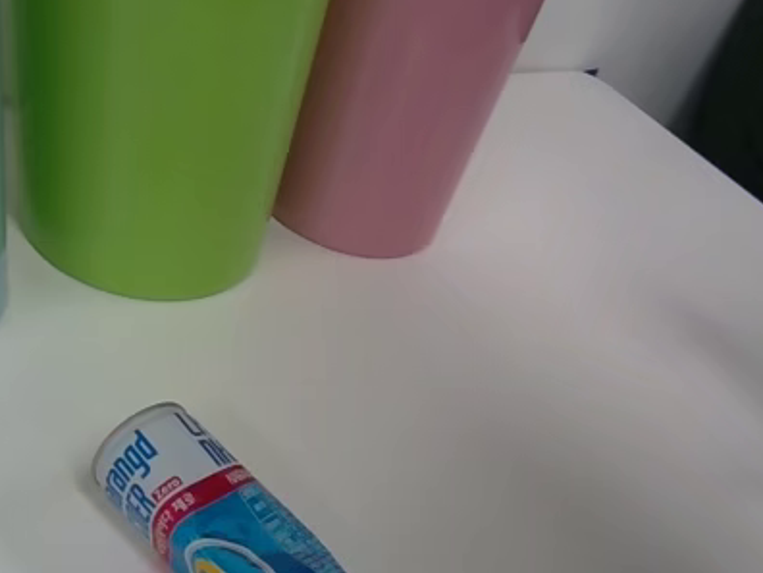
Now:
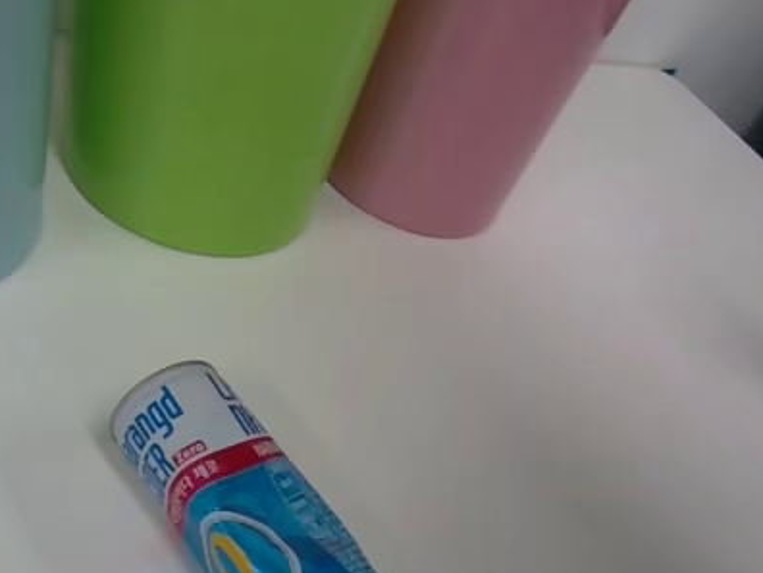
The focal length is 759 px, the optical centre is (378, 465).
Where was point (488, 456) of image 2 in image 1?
[449, 459]
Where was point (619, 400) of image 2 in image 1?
[568, 393]
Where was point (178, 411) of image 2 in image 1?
[152, 452]
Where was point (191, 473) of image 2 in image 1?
[171, 507]
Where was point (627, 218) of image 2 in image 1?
[562, 219]
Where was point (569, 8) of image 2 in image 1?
[477, 39]
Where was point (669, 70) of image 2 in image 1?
[591, 71]
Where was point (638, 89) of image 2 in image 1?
[563, 93]
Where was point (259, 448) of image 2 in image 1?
[230, 477]
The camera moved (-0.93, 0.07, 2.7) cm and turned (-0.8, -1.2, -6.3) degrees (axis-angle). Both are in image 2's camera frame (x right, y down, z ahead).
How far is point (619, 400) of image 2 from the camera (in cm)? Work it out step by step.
Match in image 1: (568, 393)
Lens distortion: small
Corrected for the turn = (568, 393) rotated by (0.8, 1.2, 6.3) degrees = (593, 404)
Disparity in x = 593 - 619 = -26 px
Pixels from centre = 593 - 378 = 215 px
Depth = (focal length * move right - pixels from centre * move ahead) / disparity = (759 * (-0.93) - 215 * 2.7) / (-26) = (-705.87 - 580.5) / (-26) = -1286.37 / (-26) = 49.5 cm
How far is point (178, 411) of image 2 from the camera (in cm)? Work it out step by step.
Match in image 1: (152, 452)
Lens distortion: small
Corrected for the turn = (152, 452) rotated by (0.8, 1.2, 6.3) degrees = (172, 418)
Disparity in y = 418 - 411 = 7 px, too small to triangulate
Depth ≈ 29.6 cm
